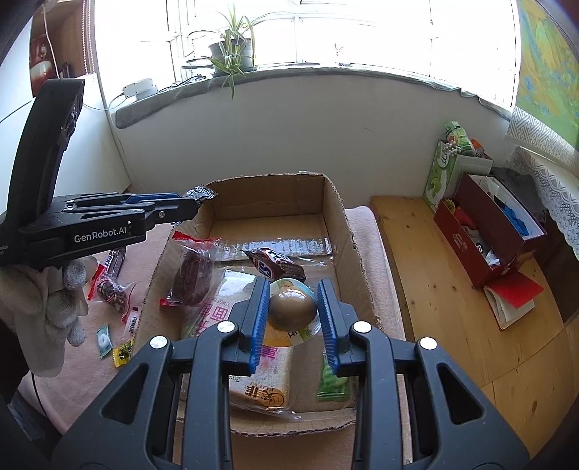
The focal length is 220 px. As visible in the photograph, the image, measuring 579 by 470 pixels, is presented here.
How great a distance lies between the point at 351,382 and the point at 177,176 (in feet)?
2.638

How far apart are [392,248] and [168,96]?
822 mm

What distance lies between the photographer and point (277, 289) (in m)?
0.123

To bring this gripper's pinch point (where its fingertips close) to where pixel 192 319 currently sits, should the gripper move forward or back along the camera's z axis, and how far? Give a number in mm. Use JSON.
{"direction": "forward", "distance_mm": 42}

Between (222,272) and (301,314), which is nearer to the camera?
(301,314)

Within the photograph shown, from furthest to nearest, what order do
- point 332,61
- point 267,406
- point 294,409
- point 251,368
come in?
point 332,61
point 294,409
point 267,406
point 251,368

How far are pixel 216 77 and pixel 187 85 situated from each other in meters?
0.099

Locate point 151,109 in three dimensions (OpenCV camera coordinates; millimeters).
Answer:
(-463, -396, 555)

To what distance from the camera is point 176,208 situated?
0.152 m

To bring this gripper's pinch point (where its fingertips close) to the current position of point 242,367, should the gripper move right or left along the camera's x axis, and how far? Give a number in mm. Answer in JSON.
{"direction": "left", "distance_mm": 17}

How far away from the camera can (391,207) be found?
0.717 meters

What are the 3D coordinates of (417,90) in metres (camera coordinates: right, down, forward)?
(0.378, -0.414, 0.493)

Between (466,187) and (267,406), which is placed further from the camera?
(466,187)

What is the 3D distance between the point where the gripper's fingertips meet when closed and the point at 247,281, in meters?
0.072

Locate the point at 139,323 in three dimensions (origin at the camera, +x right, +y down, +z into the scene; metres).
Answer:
(-0.117, 0.074, 0.132)

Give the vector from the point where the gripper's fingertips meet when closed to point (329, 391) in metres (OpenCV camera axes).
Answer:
(0.029, 0.091, 0.009)

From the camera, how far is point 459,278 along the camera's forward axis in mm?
471

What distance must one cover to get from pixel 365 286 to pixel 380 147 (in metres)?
0.620

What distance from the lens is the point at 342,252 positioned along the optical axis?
0.212 metres

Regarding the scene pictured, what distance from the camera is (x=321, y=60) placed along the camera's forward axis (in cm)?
101.5

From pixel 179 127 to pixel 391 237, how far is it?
74.5 cm

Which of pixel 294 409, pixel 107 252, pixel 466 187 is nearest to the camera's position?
pixel 294 409

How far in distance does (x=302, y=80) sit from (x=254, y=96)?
0.141 metres

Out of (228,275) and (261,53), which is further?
(261,53)

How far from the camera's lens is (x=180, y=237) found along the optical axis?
173 mm

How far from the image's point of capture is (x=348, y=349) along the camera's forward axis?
70 millimetres

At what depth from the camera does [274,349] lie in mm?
139
